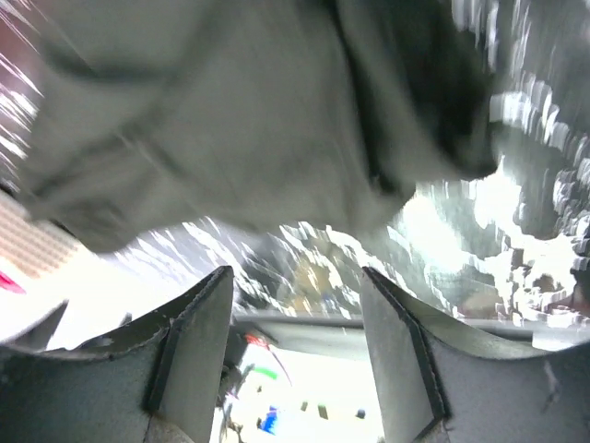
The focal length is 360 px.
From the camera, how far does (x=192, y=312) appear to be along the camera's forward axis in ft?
0.31

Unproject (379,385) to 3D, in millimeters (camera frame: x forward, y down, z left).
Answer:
(115, 51, -26)

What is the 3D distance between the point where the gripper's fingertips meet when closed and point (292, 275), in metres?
0.26

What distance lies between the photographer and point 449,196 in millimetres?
217

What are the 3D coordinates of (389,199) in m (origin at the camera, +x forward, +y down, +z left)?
(0.198, -0.014, -0.050)

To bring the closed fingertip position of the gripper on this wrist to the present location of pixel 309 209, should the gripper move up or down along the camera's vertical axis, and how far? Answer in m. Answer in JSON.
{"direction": "up", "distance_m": 0.029}

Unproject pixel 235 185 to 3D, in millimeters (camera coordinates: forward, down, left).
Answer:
(241, -27, 42)

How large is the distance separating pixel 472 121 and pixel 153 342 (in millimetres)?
153

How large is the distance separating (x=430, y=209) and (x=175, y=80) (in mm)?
175

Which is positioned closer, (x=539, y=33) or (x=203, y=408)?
(x=203, y=408)

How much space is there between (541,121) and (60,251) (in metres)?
0.69

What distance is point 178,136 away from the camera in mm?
237

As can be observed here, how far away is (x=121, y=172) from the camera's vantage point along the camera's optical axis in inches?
12.15

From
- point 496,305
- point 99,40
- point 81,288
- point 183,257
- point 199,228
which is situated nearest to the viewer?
point 99,40

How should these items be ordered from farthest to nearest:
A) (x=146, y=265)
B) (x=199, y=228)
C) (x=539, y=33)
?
(x=146, y=265) → (x=199, y=228) → (x=539, y=33)

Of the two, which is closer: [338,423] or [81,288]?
[81,288]

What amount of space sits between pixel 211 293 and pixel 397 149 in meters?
0.11

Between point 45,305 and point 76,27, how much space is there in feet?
1.96

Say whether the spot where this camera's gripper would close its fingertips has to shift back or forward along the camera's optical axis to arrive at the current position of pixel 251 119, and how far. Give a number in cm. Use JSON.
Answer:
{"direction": "forward", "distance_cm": 5.5}

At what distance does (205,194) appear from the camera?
26.6cm

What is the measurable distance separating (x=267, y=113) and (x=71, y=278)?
2.006 feet

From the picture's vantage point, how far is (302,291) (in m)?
0.44

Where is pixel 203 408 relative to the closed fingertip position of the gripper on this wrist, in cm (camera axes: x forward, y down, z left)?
(-4.6, 3.3, 2.6)

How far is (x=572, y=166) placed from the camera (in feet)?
0.56

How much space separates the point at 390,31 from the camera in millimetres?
145

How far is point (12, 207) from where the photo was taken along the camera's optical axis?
576mm

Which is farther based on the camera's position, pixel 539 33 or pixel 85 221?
pixel 85 221
